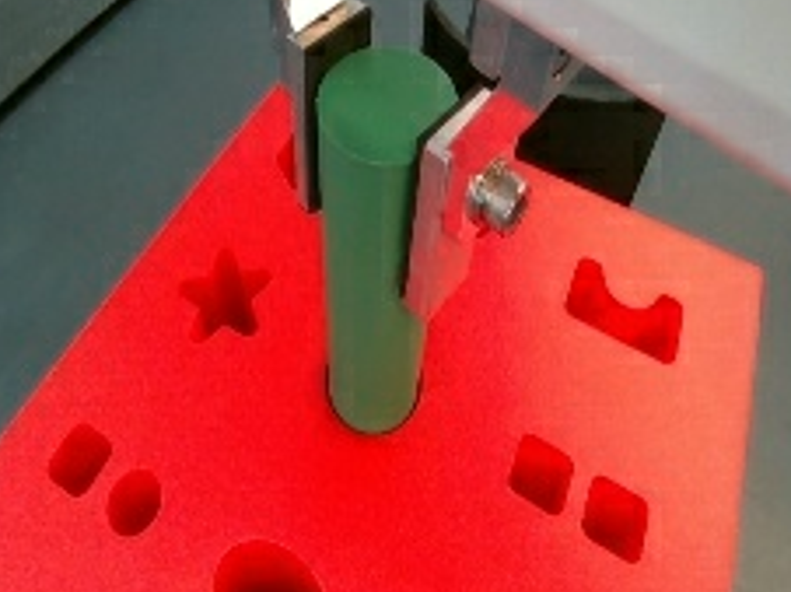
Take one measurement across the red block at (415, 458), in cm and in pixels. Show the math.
Real size: about 24.6 cm
Edge pixels: (20, 416), (741, 493)
Size in pixels = sqrt((741 - 20)^2 + (493 - 416)^2) = 725 px
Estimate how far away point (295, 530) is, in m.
0.174
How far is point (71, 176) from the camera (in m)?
0.323
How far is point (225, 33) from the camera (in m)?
0.388
